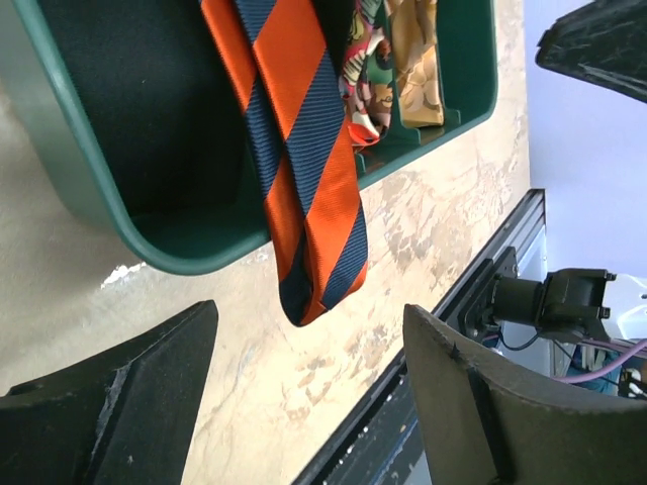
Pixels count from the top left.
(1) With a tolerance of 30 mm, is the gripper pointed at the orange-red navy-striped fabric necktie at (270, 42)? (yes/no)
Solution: No
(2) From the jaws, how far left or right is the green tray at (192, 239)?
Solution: 42 mm to the left
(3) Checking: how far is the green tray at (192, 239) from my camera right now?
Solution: Approximately 144 mm
